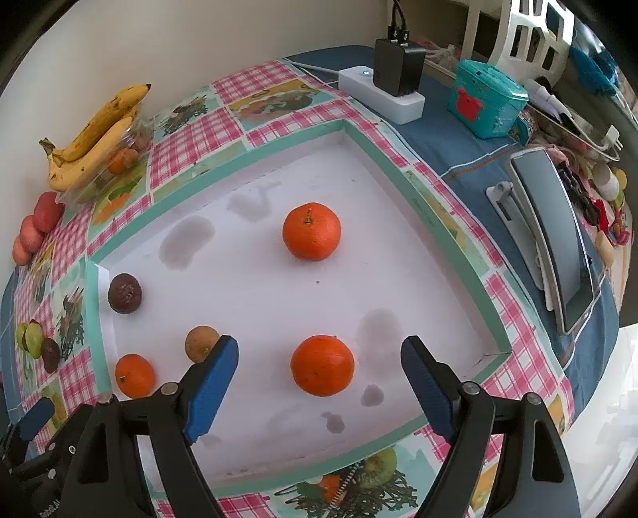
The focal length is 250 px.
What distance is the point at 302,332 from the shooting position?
0.158 meters

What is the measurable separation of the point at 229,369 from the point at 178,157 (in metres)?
0.258

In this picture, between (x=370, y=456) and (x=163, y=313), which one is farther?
(x=163, y=313)

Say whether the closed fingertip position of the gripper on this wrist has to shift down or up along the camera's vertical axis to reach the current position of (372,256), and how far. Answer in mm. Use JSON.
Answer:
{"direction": "up", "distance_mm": 49}

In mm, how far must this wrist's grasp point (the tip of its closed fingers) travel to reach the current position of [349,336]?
33

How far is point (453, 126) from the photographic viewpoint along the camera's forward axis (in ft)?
0.734

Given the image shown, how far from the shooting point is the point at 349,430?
0.440 ft

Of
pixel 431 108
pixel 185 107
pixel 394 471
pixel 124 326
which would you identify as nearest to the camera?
pixel 394 471

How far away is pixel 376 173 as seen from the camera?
19.0 centimetres

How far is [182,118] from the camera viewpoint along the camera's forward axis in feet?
0.930

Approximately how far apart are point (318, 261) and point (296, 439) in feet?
0.412

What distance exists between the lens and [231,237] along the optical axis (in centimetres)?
18.9

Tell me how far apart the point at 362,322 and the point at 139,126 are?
0.361 metres

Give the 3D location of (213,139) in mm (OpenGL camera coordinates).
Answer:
(-120, 155, -233)

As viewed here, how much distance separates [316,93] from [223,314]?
28.3 cm

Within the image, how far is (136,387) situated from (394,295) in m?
0.200

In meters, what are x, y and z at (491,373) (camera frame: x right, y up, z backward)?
(0.104, -0.060, -0.110)

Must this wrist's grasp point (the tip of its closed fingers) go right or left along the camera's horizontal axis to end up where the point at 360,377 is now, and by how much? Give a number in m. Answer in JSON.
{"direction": "right", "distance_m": 0.026}

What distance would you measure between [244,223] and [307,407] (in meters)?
0.147

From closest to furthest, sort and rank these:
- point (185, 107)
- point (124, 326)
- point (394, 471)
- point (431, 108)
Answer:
point (394, 471) → point (124, 326) → point (431, 108) → point (185, 107)

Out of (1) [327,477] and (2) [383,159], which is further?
(2) [383,159]

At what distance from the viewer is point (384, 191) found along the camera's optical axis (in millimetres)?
190

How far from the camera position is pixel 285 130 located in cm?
22.4

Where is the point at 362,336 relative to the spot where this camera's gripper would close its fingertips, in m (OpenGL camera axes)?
(0.028, -0.004, -0.025)

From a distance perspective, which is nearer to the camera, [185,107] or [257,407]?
[257,407]

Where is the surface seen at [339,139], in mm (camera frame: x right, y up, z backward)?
(20, 127, -205)

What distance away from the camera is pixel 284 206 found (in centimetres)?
19.4
